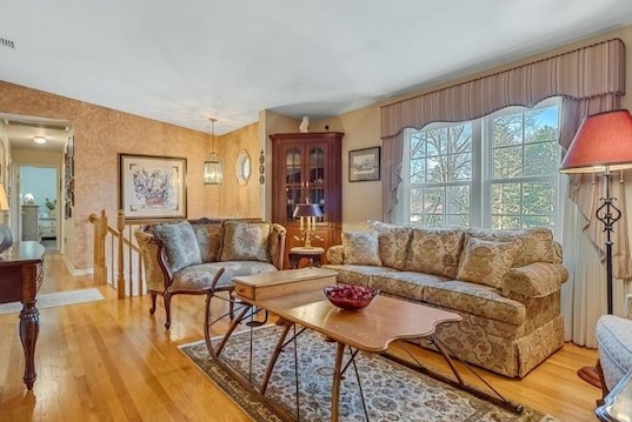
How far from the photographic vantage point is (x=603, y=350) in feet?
6.31

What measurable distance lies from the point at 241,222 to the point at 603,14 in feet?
11.4

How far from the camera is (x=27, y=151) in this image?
800 cm

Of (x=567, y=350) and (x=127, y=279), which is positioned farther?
(x=127, y=279)

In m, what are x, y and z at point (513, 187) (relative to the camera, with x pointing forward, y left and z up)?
(3.44, -1.79, 0.21)

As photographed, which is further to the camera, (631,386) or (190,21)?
(190,21)

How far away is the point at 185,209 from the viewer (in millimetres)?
6507

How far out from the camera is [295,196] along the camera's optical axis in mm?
4978

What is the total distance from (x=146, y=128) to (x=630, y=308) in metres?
6.39

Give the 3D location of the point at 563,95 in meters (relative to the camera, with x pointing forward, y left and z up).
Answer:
(2.94, -1.89, 0.88)

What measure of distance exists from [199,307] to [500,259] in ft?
9.56

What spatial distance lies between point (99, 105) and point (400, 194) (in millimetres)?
4802

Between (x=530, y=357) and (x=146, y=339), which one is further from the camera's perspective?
(x=146, y=339)

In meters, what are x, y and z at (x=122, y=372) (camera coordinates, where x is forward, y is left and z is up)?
(2.29, 1.26, -1.05)

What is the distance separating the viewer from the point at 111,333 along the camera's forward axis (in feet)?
9.82

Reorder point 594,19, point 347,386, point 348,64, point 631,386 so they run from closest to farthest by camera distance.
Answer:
point 631,386, point 347,386, point 594,19, point 348,64

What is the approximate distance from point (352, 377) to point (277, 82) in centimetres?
317

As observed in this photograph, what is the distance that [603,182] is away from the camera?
2.80m

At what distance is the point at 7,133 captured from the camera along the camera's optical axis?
20.1 feet

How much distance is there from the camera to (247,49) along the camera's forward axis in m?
3.41

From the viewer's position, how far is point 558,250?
288cm

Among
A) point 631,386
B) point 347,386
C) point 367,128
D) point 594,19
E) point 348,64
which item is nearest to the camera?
point 631,386

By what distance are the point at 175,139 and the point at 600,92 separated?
5815mm
